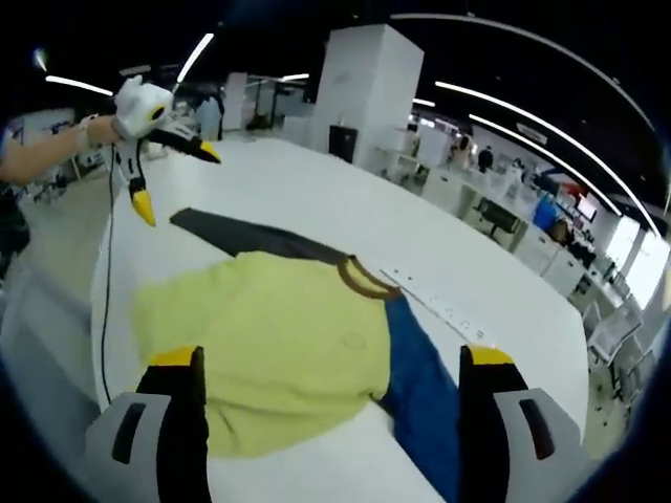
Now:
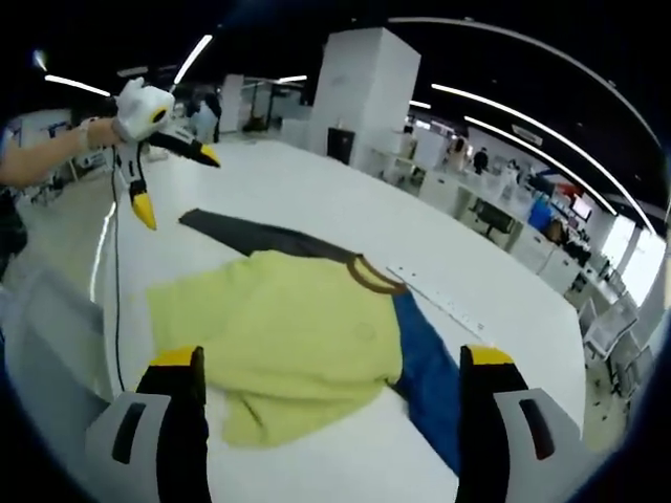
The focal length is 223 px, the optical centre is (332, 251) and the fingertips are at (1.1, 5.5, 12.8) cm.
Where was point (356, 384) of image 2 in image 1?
[339, 397]
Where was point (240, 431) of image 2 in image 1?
[215, 440]
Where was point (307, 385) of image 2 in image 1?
[287, 396]
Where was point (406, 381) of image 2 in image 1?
[392, 397]
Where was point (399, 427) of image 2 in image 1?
[384, 444]
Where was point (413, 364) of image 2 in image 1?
[402, 377]
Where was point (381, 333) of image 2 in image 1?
[370, 342]
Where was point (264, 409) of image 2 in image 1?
[240, 420]
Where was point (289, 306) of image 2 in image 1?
[273, 311]
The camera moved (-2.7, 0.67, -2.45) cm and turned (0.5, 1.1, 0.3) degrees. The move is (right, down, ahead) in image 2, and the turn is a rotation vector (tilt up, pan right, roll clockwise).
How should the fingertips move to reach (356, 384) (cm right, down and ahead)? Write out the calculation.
Match in image 1: (339, 397)
Lens distortion: too large to triangulate
Estimated depth: about 25.5 cm
Right of the camera: about 3.3 cm
Down from the camera: about 17.5 cm
Offset = (right, down, depth) - fingertips = (3.3, 17.5, 25.5) - (1.1, 5.5, 12.8) = (2.2, 12.0, 12.7) cm
Between the fingers? no
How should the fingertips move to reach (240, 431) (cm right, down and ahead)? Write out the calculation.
Match in image 1: (215, 440)
Lens distortion: too large to triangulate
Estimated depth: about 17.4 cm
Right of the camera: about -10.3 cm
Down from the camera: about 20.4 cm
Offset = (right, down, depth) - fingertips = (-10.3, 20.4, 17.4) - (1.1, 5.5, 12.8) = (-11.4, 14.9, 4.6) cm
Between the fingers? no
